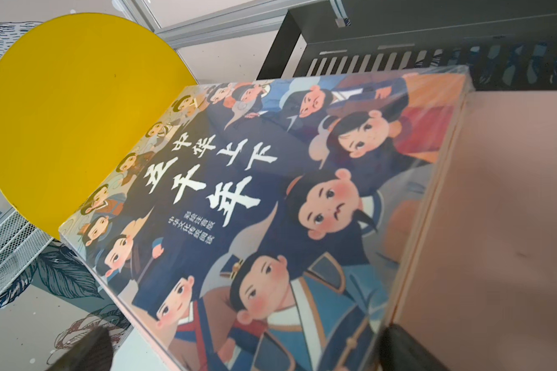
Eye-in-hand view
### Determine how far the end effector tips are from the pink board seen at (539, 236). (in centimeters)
11.8 centimeters

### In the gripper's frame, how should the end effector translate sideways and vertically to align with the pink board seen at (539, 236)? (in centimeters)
11.4 centimeters right, 2.1 centimeters up

